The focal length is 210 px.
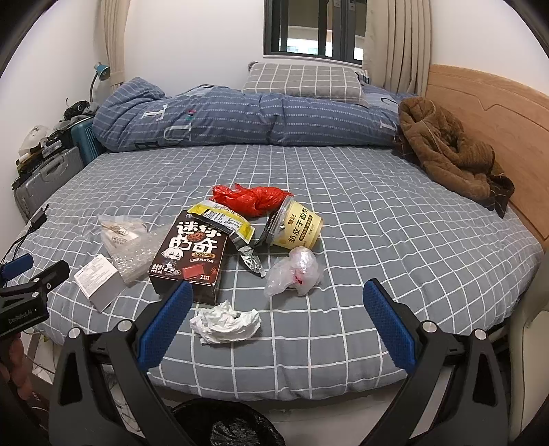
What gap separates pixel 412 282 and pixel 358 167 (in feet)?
1.653

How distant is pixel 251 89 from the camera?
2.927 ft

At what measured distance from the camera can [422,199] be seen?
0.500 metres

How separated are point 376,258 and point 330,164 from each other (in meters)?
0.446

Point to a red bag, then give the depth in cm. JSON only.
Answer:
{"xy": [252, 199], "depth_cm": 39.1}

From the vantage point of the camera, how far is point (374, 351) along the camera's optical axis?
21.8 centimetres

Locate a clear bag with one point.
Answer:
(295,271)

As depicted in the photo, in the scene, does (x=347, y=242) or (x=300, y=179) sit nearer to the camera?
(x=347, y=242)

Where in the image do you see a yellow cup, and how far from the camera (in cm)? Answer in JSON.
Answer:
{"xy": [298, 225], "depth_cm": 31.3}

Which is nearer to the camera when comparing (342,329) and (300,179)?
(342,329)

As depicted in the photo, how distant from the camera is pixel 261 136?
83.4 centimetres

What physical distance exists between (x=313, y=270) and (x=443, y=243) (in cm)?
32.1

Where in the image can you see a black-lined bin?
(228, 427)

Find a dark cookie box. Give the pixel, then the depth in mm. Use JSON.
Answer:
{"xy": [192, 252], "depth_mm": 266}

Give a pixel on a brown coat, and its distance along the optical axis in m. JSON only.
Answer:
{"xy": [449, 151], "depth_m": 0.601}

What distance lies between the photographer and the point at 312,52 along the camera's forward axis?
3.504 ft

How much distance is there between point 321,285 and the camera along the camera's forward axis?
0.961ft

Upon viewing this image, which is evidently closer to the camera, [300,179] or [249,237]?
[249,237]

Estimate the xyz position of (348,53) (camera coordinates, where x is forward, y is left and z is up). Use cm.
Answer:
(102.0, -46.2, 114.8)

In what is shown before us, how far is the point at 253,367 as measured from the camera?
20.2cm

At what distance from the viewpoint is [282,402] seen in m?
0.204

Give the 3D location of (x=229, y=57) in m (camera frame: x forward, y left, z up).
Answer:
(0.975, 0.311, 1.018)

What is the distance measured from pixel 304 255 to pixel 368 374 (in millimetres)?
189
